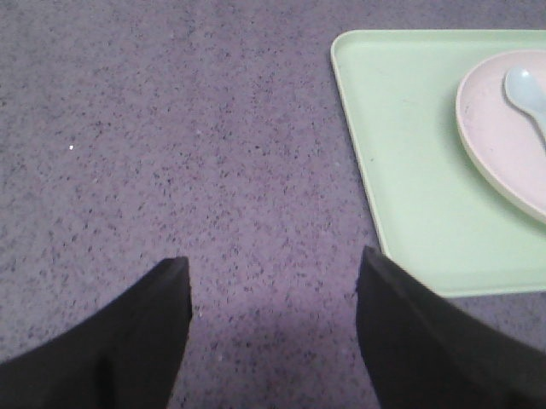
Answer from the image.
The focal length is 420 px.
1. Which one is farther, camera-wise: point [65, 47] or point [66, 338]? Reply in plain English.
Point [65, 47].
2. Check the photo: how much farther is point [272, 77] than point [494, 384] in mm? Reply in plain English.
I'd say 314 millimetres.
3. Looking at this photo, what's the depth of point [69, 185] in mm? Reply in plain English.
297 millimetres, roughly.
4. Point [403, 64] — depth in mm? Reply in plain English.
Maybe 392 millimetres.
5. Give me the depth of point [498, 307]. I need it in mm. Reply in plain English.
267 millimetres, roughly.
